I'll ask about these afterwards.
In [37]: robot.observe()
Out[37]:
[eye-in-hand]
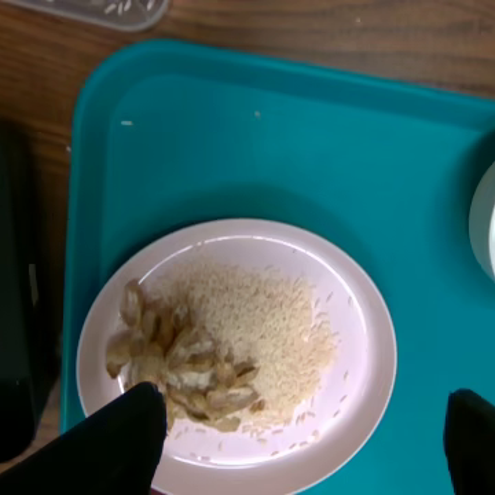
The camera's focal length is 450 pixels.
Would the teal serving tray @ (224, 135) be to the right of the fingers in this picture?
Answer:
no
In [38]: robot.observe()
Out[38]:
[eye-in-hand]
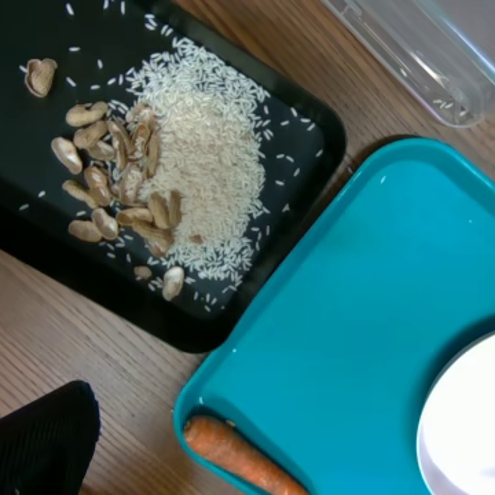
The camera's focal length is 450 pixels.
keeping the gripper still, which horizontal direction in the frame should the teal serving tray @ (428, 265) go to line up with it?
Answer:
left
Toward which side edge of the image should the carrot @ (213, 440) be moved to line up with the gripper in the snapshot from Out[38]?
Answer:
right
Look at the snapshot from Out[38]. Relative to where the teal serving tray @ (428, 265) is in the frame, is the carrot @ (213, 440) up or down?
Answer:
down
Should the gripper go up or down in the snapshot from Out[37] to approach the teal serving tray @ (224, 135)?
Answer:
up
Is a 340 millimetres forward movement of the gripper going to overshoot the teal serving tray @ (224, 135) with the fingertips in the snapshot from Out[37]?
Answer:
yes
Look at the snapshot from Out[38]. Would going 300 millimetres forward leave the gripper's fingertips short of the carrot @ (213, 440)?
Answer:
no
